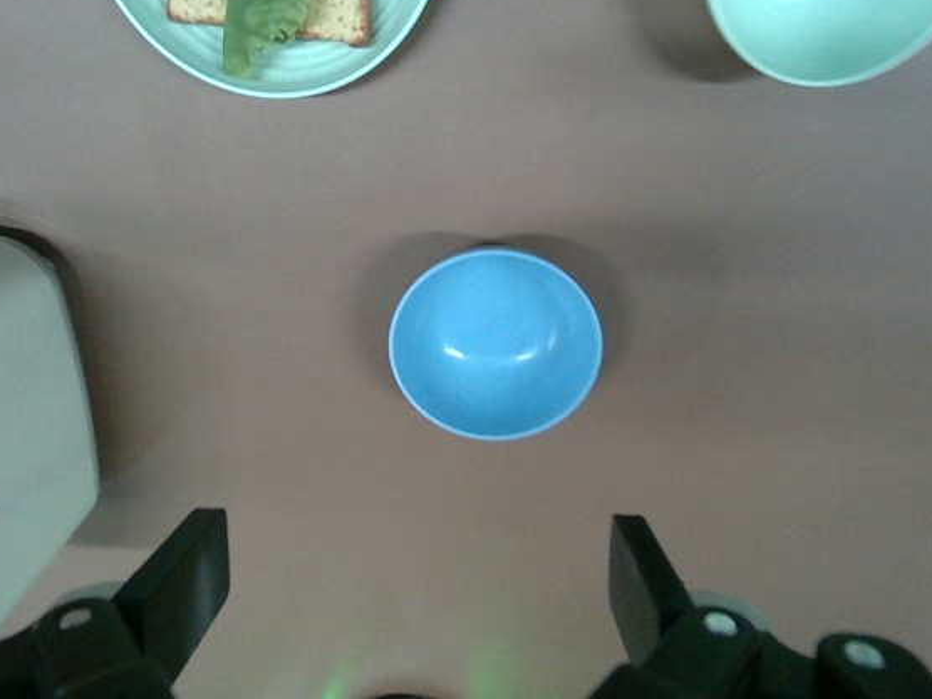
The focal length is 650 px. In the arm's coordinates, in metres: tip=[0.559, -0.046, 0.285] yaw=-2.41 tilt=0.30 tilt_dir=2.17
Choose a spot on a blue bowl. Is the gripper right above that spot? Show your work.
Blue bowl: pixel (495, 334)
Where the gripper would land: (458, 253)
Gap right in the picture ≈ 0.023 m
Gap up in the picture ≈ -0.073 m
Picture right, in the arm's axes = (cos(yaw), sin(yaw)) = (cos(-2.41), sin(-2.41)) = (-0.744, -0.668)
Picture up, in the arm's axes = (-sin(yaw), cos(yaw)) = (0.668, -0.744)
Move = gap right · picture right + gap up · picture up = 0.023 · (-0.744, -0.668) + (-0.073) · (0.668, -0.744) = (-0.066, 0.039) m
Goal = tip + move = (0.559, -0.046) + (-0.066, 0.039) = (0.493, -0.007) m
Distance to move = √((-0.066)² + 0.039²) = 0.077 m
Lined up (within 0.02 m)? 0.077 ≥ 0.02, so no
